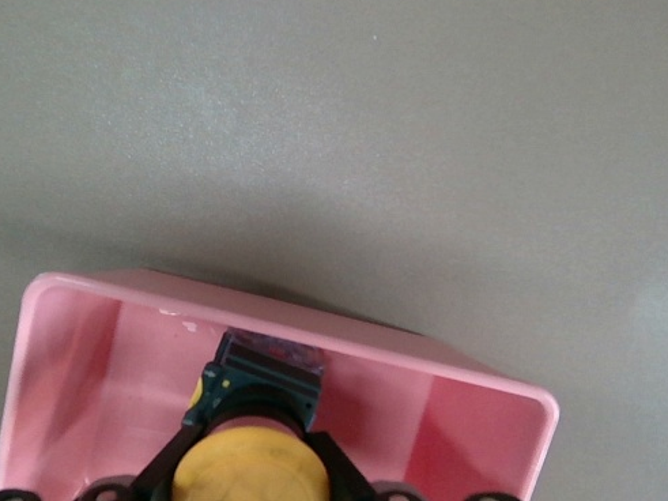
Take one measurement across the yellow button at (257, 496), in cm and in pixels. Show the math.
Actual size ≈ 3.6 cm
Endpoints: (173, 496), (328, 496)
Apparent size = 328 - 173 = 155 px
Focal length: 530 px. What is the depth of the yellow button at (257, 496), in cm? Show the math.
Distance from the camera = focal length · actual size / apparent size = 530 · 3.6 / 155 = 12.3 cm
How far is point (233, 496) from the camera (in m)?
0.12
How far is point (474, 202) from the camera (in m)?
0.20
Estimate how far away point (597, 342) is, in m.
0.21
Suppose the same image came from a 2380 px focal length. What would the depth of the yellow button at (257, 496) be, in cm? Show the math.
Distance from the camera = focal length · actual size / apparent size = 2380 · 3.6 / 155 = 55.3 cm
